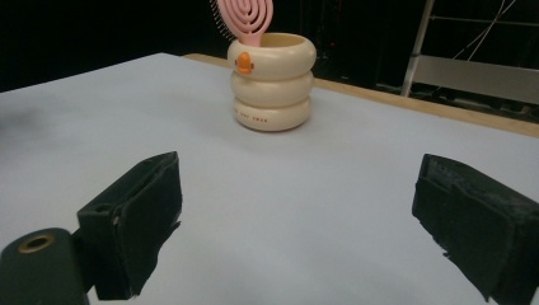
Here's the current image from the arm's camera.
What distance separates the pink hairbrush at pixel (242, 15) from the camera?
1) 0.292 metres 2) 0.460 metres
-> 1
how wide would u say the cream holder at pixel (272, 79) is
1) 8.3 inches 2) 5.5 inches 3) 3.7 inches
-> 3
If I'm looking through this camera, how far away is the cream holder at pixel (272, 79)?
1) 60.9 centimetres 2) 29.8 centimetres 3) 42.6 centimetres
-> 2
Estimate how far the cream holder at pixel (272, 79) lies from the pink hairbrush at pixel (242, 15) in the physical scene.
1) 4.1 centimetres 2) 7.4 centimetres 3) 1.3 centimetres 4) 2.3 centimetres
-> 2
